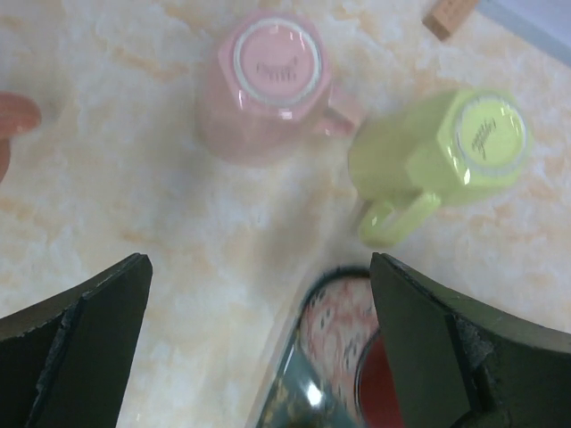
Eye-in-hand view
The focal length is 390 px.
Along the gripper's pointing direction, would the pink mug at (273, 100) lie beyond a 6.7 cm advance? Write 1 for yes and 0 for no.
1
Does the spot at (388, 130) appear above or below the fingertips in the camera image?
above
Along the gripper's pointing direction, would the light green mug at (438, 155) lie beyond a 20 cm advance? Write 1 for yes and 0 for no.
0
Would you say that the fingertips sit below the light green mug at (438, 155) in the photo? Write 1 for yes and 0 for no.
1
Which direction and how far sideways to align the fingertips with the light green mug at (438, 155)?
right by 10 cm
